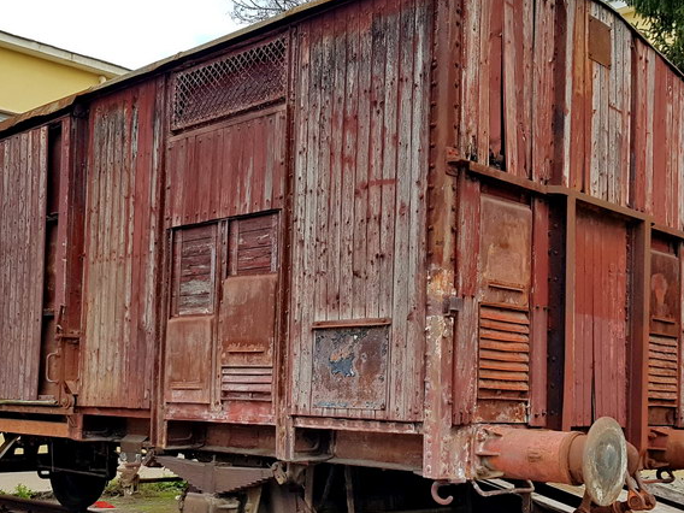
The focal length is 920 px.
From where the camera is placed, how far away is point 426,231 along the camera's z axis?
214 inches

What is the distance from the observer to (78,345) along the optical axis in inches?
317

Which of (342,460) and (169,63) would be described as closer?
(342,460)

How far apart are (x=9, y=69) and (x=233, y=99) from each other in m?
11.5

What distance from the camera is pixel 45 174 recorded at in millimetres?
8548

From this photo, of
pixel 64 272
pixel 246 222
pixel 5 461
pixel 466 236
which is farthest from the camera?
pixel 5 461

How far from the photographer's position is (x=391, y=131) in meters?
5.79

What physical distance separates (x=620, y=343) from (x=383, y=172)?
2.23m

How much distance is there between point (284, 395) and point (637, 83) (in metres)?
3.60

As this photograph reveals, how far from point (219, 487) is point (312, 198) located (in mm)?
2225

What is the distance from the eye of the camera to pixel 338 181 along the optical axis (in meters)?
6.08

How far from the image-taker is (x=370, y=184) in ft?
19.2

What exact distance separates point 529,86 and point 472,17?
0.67m

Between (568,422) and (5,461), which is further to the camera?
(5,461)

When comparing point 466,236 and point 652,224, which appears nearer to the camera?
point 466,236

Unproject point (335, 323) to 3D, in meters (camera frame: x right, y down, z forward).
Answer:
(-0.04, 0.43, 5.93)

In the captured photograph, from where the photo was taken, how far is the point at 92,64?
18.0m

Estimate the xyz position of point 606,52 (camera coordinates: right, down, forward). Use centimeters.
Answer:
(190, -147, 676)

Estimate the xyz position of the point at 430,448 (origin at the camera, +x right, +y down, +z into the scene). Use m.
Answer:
(0.51, 1.10, 5.22)

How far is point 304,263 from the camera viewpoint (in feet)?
20.4

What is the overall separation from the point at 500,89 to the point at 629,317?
2.04 meters

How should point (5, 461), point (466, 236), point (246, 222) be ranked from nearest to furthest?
point (466, 236)
point (246, 222)
point (5, 461)

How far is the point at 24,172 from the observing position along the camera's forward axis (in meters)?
8.81
